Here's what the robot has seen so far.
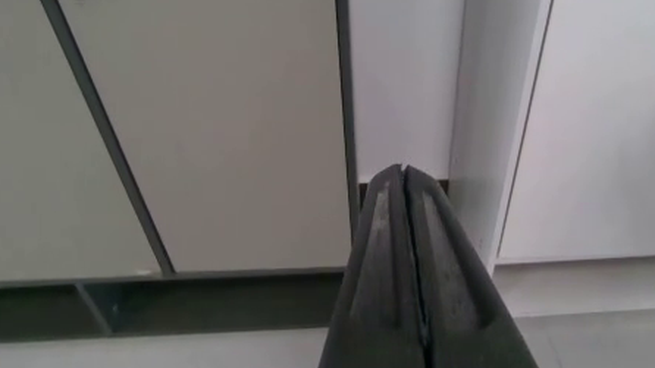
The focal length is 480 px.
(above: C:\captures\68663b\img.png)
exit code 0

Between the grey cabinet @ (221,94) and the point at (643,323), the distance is 55.2 cm.
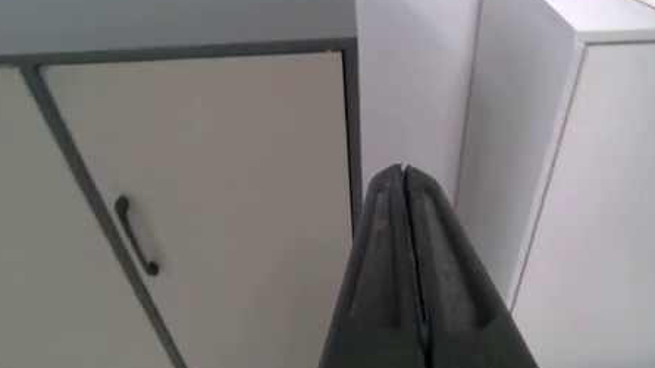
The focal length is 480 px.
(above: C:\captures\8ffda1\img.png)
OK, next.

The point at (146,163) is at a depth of 35.6 cm.
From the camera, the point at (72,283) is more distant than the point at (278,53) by 12.2 cm.
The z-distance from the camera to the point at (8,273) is 42.1 cm.
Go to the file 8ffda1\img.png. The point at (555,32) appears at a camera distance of 31.4 cm.
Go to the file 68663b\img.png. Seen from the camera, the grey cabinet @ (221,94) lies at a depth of 39.2 cm.
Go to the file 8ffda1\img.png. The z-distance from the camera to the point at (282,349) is 49.4 cm.
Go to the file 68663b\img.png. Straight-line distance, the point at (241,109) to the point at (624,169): 33.9 cm.
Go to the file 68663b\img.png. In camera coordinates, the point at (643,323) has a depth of 54.9 cm.
